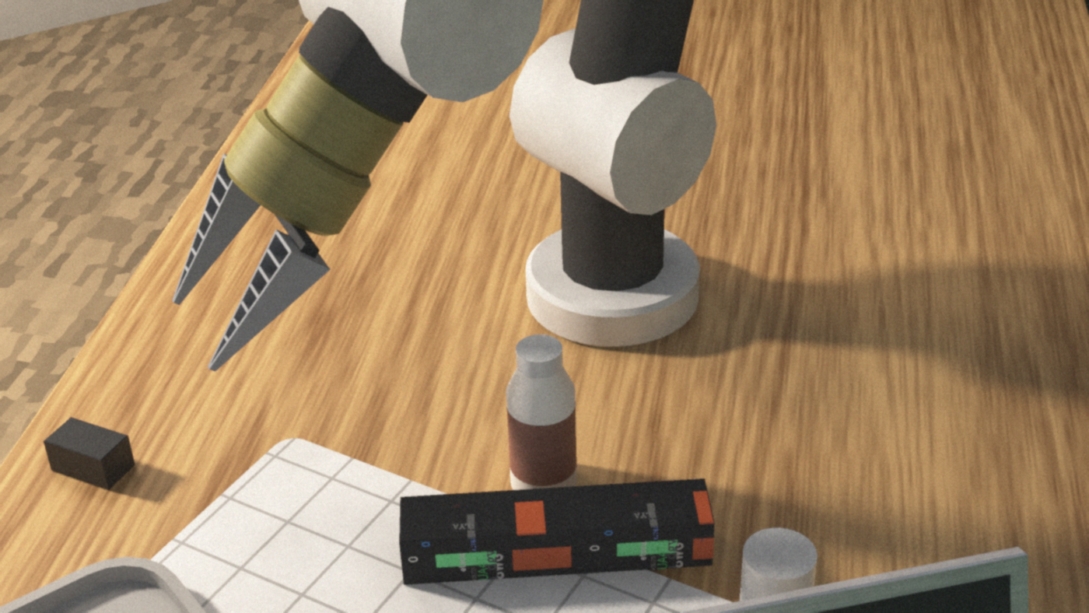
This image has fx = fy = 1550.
Q1. distance from the point at 796,319 to the block @ 89,453 (inches)? Roughly is fine. Digits only.
A1. 21

Q2. how far is it the cylinder @ 777,563 to the box @ 555,531
Use inches. Roughly is fine. Digits only.
A2. 6

Q3. From the viewpoint of this shot, is the box @ 555,531 under 20 in away? Answer yes or no.
A3. No

Q4. Tell me how far into the scene the bottle @ 541,417 sits, measured from the camera. Use inches. Roughly is fine. Digits only.
A4. 39

